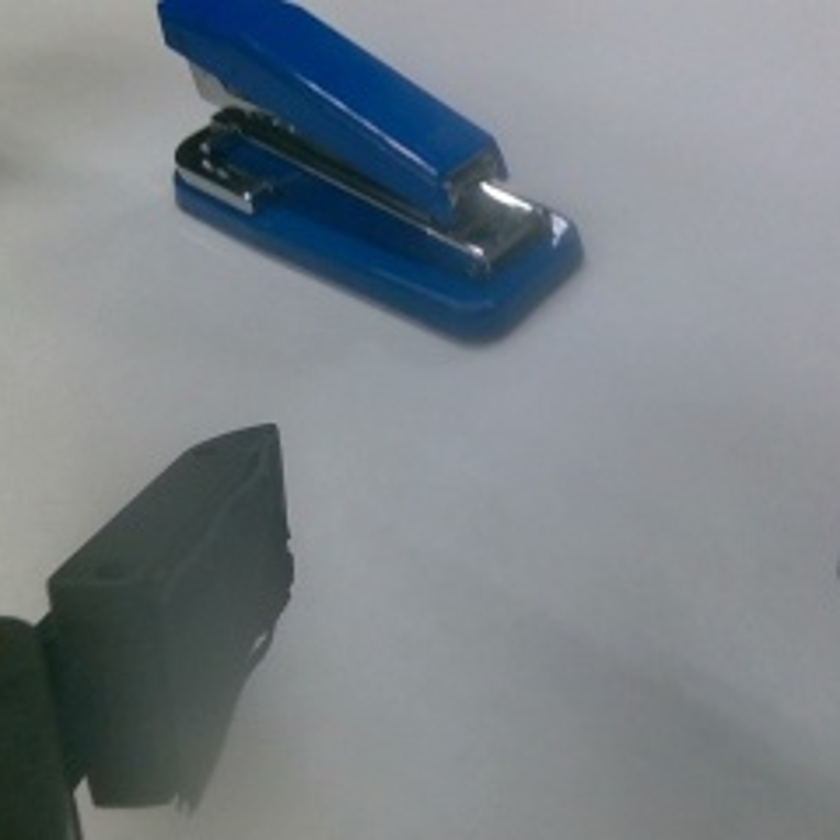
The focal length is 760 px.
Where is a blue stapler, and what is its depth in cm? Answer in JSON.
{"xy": [341, 169], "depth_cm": 20.9}
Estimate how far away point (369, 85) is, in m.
0.19
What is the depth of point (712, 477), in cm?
16.3
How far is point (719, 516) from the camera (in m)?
0.16
